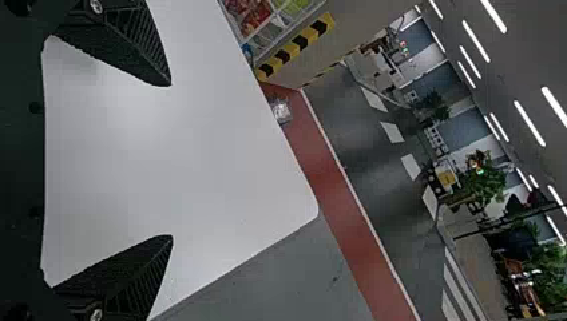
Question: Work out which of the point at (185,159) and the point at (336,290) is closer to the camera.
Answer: Should be the point at (185,159).

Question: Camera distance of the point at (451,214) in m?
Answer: Somewhere near 7.93m.

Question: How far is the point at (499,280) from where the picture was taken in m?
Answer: Its depth is about 9.18m.

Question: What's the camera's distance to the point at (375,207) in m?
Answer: Approximately 3.69m.

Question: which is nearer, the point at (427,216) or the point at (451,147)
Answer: Pretty sure it's the point at (427,216).

